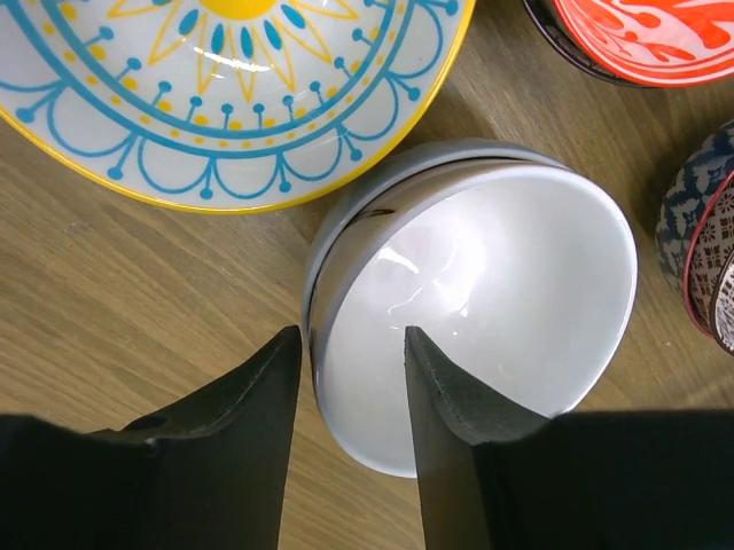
<question>What's the 3D distance the surface at <368, 510> to the white bowl at <493, 287>?</question>
<answer>roughly 8.4in</answer>
<question>Work out how far the surface at <368, 510> is from the camera's viewpoint.</question>
<answer>roughly 12.6in</answer>
<question>Which of these two is further from the camera: the surface at <505, 401>, the white bowl at <493, 287>?</question>
<answer>the white bowl at <493, 287></answer>
<question>I want to know how far the surface at <530, 355> is from the camera.</question>
<answer>roughly 7.3in</answer>
